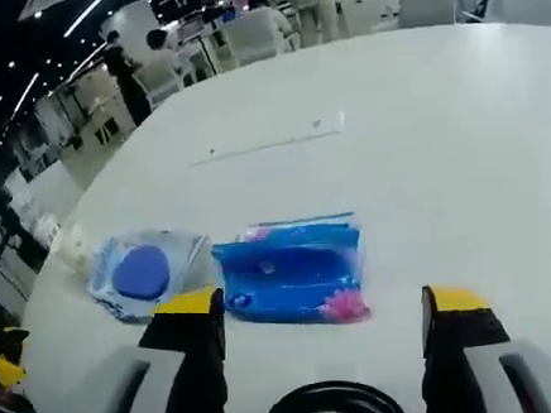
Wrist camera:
extra camera distance the spot at (205, 177) compared to the wipes packet @ (286, 272)	0.207 m
extra camera distance the spot at (487, 77) compared to the spot at (343, 388)	0.181 m
extra camera distance the spot at (473, 29) compared to the spot at (317, 216)	0.249 m
extra camera distance the spot at (517, 120) compared to the spot at (416, 311)	0.068 m
the table @ (480, 131) range from camera	0.256 m
d(the wipes packet @ (286, 272), the table @ (480, 131))	0.292 m
spatial distance the spot at (205, 177) to the spot at (517, 120)	0.481 m
